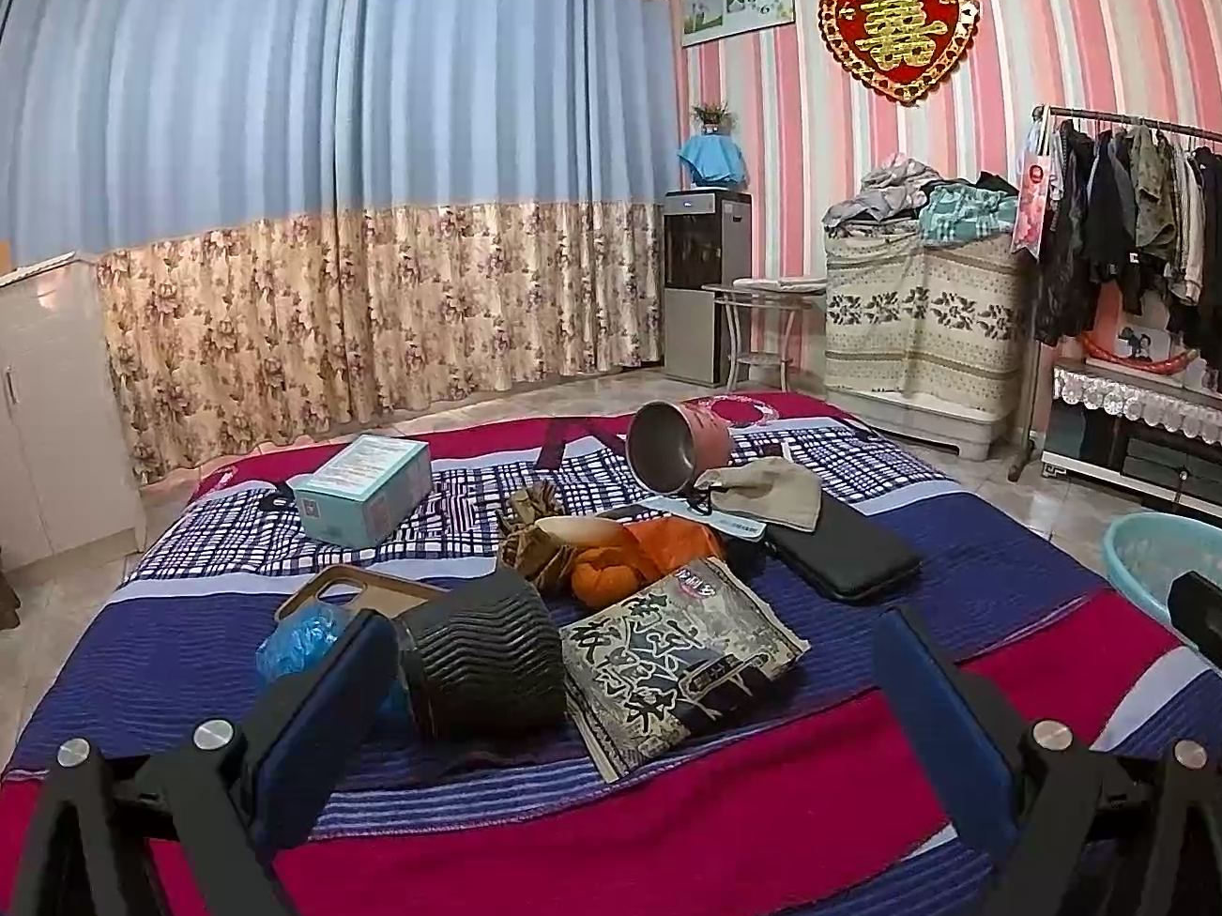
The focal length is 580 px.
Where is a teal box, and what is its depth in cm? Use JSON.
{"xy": [357, 500], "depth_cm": 38.4}
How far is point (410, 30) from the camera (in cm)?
192.3
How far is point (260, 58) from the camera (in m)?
1.56
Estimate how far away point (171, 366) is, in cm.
170.1
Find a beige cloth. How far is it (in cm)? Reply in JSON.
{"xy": [779, 492], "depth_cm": 41.6}
